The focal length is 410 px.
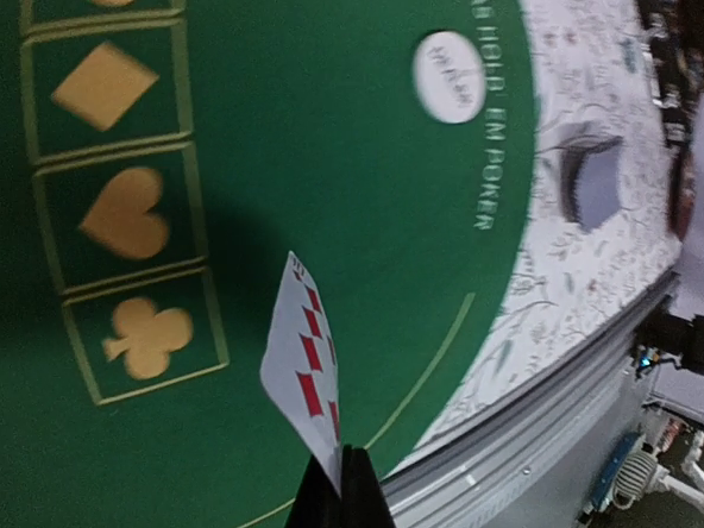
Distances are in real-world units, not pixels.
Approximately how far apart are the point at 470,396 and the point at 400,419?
67 mm

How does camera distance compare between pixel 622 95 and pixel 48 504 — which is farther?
pixel 622 95

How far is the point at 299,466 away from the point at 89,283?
0.443 ft

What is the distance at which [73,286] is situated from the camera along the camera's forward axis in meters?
0.116

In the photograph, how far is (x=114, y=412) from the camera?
0.431 feet

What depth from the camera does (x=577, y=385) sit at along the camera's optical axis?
0.387 m

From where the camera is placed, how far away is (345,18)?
148mm

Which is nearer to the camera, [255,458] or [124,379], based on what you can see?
[124,379]

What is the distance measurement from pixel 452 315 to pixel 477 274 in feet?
0.095

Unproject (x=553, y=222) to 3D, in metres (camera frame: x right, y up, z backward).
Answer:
(0.150, 0.030, -0.276)

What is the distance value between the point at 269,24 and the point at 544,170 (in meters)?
0.207

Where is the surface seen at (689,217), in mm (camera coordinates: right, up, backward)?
(607, 81, -552)

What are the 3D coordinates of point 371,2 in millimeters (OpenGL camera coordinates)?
(9, 115, -153)

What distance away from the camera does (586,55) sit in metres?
0.269

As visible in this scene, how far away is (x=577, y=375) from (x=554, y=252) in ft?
0.594

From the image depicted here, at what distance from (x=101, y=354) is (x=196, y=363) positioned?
0.038 meters

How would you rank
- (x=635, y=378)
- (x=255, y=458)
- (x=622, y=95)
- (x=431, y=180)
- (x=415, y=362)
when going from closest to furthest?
(x=255, y=458)
(x=431, y=180)
(x=415, y=362)
(x=622, y=95)
(x=635, y=378)

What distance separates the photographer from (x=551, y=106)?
0.248m

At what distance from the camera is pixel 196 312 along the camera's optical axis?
0.144m

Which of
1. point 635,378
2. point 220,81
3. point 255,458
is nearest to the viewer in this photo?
point 220,81

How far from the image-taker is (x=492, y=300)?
0.246 meters

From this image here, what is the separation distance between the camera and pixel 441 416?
24.9cm

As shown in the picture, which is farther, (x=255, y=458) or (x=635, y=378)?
(x=635, y=378)
